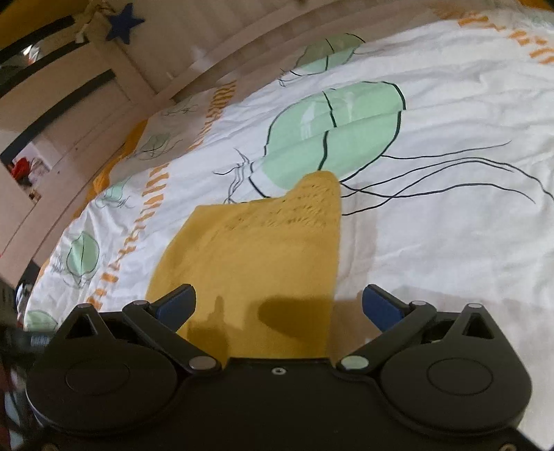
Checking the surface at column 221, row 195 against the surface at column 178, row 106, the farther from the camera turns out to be the surface at column 178, row 106.
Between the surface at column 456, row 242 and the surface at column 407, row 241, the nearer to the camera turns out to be the surface at column 456, row 242.
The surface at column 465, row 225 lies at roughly 13.6 cm from the camera.
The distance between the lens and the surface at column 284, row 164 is 32.1 cm.
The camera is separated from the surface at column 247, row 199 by 32.8 cm.
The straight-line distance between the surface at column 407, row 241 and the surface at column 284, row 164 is 20.1 cm.
